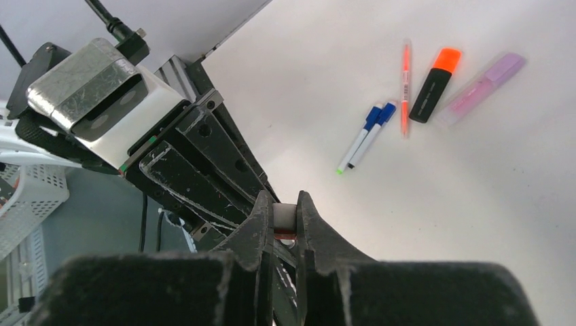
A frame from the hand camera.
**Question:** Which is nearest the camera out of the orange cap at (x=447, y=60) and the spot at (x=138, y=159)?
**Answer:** The spot at (x=138, y=159)

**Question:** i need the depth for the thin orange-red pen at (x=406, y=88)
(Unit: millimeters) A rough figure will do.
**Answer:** 401 millimetres

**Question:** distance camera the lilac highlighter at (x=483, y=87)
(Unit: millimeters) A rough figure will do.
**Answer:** 356 millimetres

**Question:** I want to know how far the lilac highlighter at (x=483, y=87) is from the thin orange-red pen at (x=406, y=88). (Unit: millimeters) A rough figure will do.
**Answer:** 90 millimetres

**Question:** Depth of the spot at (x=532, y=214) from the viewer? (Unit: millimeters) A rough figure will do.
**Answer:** 311 millimetres

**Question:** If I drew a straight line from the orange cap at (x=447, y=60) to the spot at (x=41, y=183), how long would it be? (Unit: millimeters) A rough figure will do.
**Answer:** 739 millimetres

